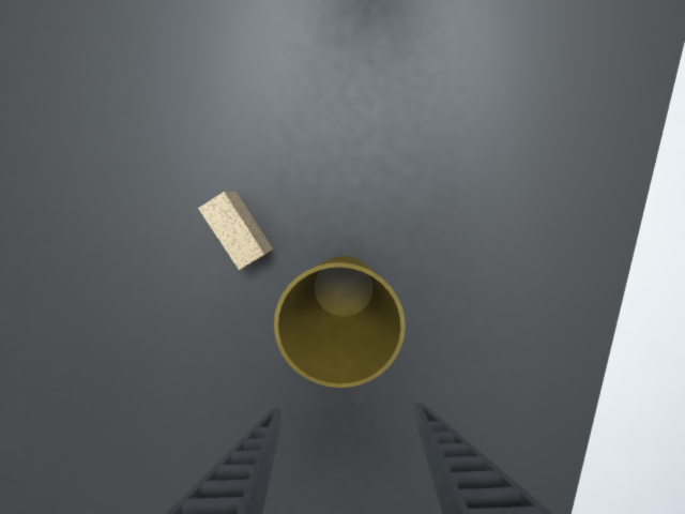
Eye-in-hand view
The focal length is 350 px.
<question>Can you tell how far the box at (236,228) is from the camera? No need to be exact.</question>
<answer>0.31 m.</answer>
<question>From where this photo was taken, how far away is the cup at (339,323)? No need to be exact.</question>
<answer>0.33 m.</answer>
<question>Please report the distance between the lens and the spot at pixel (318,108). No need to be exact.</question>
<answer>0.32 m.</answer>
<question>Are the camera and the spot at pixel (42,111) less than 0.2 m apart? Return a boolean.</question>
<answer>False</answer>
<question>Measure the straight-line distance from the cup at (339,323) to the box at (236,228). No need to be exact.</question>
<answer>0.13 m.</answer>
